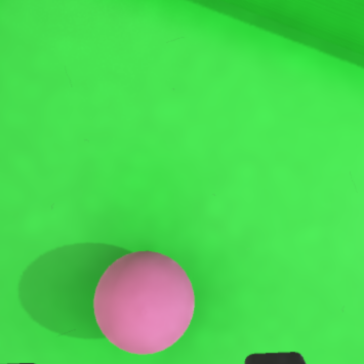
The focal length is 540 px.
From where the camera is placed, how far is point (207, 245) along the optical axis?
185 mm

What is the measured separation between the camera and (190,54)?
18.7 centimetres

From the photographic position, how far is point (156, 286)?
0.509 ft

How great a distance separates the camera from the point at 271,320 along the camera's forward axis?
0.186 meters

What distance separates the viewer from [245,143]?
0.614 feet

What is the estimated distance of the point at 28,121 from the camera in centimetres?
18.3

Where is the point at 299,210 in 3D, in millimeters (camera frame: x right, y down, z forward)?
(41, 10, 188)

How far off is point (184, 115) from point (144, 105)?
1.4cm

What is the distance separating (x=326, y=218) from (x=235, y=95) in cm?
5.4

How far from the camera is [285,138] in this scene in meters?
0.188

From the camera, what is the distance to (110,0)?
0.185 metres

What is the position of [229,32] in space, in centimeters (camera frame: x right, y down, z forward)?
(1.7, -5.3, 18.8)
